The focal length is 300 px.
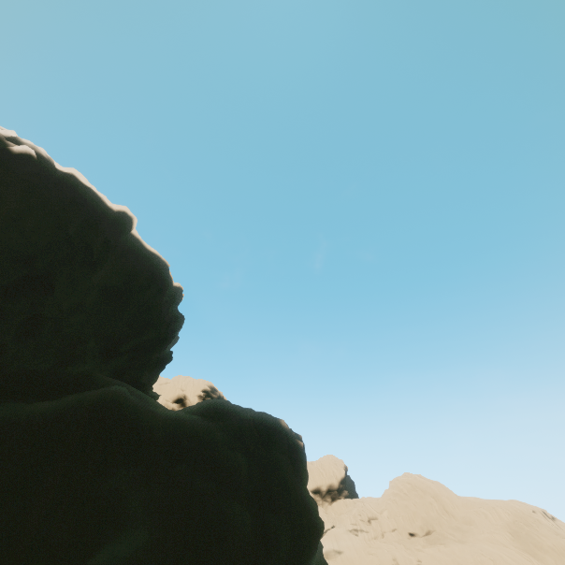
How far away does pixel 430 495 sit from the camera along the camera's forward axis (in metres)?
62.3

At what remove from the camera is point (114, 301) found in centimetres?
3021

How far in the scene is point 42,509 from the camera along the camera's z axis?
14751 millimetres

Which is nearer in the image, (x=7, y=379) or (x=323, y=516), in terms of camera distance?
(x=7, y=379)

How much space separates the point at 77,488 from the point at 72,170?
26038mm

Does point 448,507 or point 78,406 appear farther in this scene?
point 448,507

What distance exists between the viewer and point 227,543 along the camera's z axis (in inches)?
584

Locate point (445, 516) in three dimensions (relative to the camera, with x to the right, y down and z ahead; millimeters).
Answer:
(31936, 46055, 58268)

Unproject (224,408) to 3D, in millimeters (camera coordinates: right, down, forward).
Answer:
(-5347, 11708, 27427)

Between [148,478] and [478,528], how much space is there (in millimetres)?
64700

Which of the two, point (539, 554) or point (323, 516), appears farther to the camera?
point (323, 516)

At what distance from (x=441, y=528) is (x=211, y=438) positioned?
6094 centimetres

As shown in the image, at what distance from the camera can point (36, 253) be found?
74.0 ft

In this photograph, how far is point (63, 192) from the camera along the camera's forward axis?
25.6 meters

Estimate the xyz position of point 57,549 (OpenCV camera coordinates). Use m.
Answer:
(-10.96, 13.02, 14.18)

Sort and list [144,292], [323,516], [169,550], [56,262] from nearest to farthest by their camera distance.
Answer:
[169,550], [56,262], [144,292], [323,516]

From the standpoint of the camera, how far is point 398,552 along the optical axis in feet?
172

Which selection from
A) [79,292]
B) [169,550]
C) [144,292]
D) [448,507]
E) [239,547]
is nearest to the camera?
[169,550]

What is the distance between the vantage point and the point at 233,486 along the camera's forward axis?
17.9 m

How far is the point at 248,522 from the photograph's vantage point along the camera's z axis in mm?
16439

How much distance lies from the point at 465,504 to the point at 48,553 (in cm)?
7216

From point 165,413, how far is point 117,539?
9014mm

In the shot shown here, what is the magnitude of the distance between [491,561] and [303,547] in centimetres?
5075
